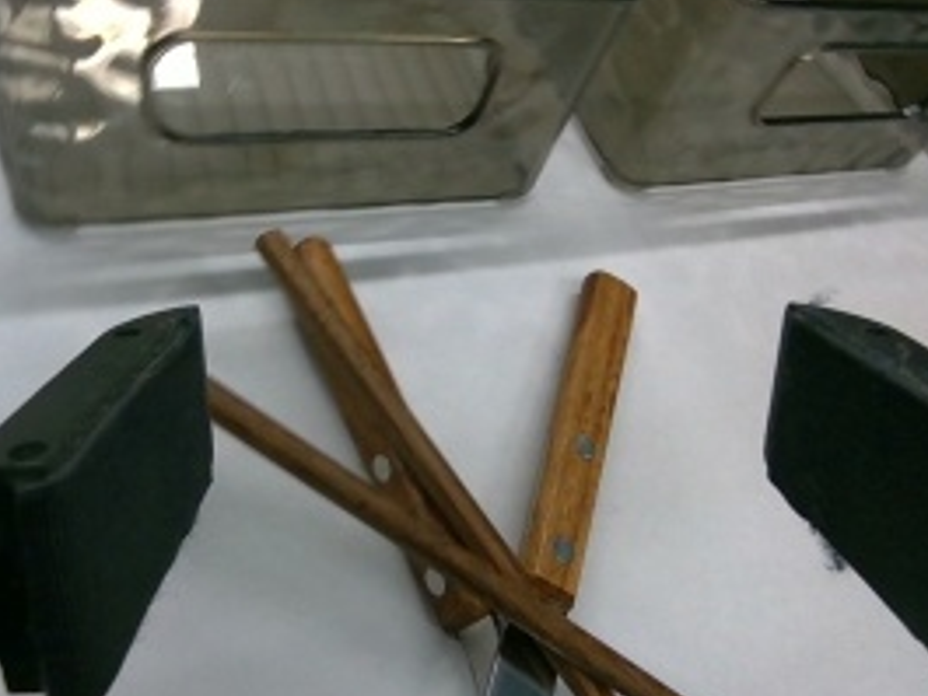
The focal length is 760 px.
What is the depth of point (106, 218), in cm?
19.4
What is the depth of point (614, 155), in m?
0.256
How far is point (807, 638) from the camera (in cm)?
18.1
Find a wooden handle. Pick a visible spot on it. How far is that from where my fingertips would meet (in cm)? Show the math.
Where the fingertips would meet: at (494, 344), depth ≈ 11.4 cm
Wooden handle: at (558, 533), depth ≈ 16.5 cm
Forward = object depth - fingertip depth = 16.5 - 11.4 = 5.1 cm
Right of the fingertips ≈ 1.8 cm
Down from the fingertips ≈ 4.5 cm
Total distance = √(forward² + right² + down²) = √(5.1² + 1.8² + 4.5²) = 7.0 cm
